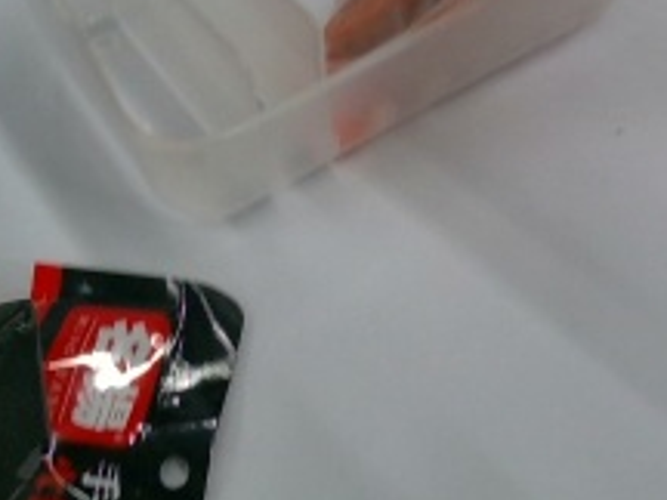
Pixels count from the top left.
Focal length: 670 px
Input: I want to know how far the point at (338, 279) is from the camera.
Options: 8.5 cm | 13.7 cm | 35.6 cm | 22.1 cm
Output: 22.1 cm
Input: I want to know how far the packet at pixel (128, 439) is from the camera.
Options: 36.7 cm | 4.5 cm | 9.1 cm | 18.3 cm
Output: 18.3 cm
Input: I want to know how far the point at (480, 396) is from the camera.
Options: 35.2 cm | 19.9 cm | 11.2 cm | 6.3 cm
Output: 19.9 cm
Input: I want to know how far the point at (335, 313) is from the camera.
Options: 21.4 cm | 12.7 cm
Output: 21.4 cm
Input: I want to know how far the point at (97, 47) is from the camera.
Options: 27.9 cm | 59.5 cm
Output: 27.9 cm
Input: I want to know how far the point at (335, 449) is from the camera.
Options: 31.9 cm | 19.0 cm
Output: 19.0 cm
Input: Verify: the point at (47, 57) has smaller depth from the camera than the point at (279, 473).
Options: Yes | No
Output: No
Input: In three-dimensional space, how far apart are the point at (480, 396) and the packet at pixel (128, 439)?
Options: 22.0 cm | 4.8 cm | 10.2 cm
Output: 10.2 cm
